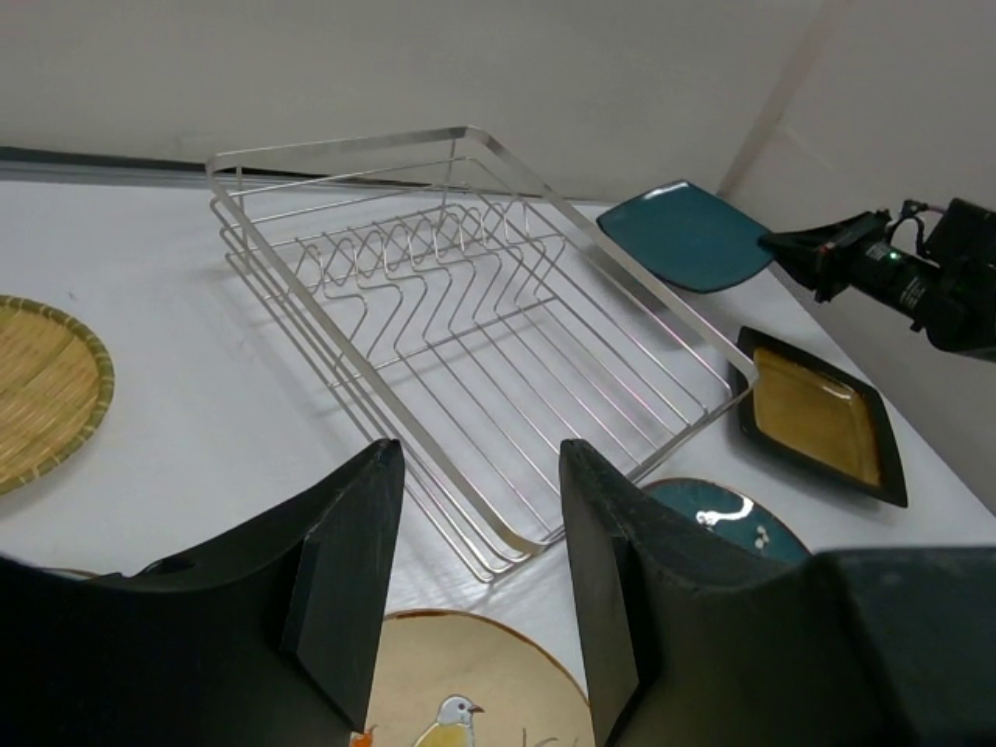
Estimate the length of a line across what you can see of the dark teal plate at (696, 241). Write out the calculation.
Real size ≈ 17.6 cm
Edge pixels: (630, 199), (749, 277)
Apparent size = √((749 − 630)² + (277 − 199)²) = 142 px
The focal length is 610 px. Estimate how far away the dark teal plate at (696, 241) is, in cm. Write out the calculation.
Depth = focal length × real size / apparent size = 610 × 17.6 / 142 = 75.6 cm
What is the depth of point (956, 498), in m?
0.685
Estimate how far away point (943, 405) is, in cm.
75.8
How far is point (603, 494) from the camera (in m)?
0.104
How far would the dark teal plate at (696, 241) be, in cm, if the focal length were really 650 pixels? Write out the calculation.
Depth = focal length × real size / apparent size = 650 × 17.6 / 142 = 80.6 cm
